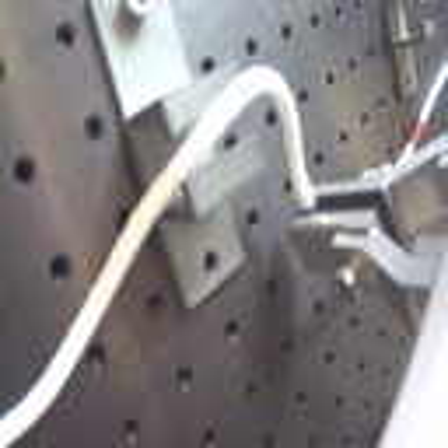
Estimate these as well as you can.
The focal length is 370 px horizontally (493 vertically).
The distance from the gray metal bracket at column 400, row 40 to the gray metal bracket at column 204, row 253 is 194 mm.
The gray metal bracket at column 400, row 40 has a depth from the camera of 228 mm.
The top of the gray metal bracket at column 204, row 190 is 28 mm above the work surface.
